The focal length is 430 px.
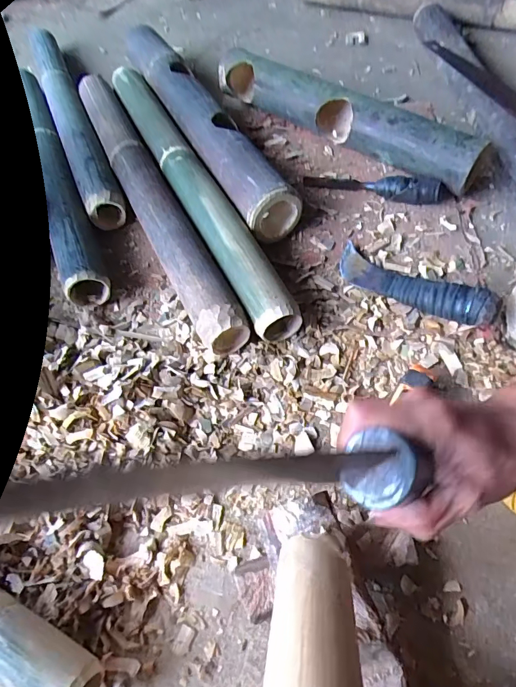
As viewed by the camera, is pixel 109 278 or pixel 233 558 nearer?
pixel 233 558

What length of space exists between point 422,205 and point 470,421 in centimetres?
46.1

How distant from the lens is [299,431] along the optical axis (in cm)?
48.2

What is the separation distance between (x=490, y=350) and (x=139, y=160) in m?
0.56

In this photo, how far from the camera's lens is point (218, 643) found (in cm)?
39.6

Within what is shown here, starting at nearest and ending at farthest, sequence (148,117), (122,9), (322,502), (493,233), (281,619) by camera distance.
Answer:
1. (281,619)
2. (322,502)
3. (493,233)
4. (148,117)
5. (122,9)

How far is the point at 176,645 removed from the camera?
0.40 m

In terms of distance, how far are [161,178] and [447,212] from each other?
42.0 centimetres

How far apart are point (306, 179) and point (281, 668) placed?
61.4cm

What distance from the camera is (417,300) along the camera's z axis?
51.6 centimetres

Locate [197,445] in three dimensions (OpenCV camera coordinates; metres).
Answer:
(-0.068, 0.116, 0.479)

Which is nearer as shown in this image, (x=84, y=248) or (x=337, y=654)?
(x=337, y=654)

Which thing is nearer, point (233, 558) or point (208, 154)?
point (233, 558)

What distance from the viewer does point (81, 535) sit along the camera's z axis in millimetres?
429

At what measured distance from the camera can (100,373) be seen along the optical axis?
501 mm

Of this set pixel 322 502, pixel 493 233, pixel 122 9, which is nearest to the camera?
pixel 322 502

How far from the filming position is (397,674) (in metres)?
0.33

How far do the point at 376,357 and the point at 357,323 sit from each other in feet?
0.16

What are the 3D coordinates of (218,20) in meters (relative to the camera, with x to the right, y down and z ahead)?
(-0.092, -0.760, 0.999)

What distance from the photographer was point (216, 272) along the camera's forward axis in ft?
1.73

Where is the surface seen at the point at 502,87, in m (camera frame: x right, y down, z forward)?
(0.393, -0.411, 0.684)

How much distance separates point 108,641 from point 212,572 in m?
0.11

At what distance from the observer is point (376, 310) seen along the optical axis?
1.752 feet
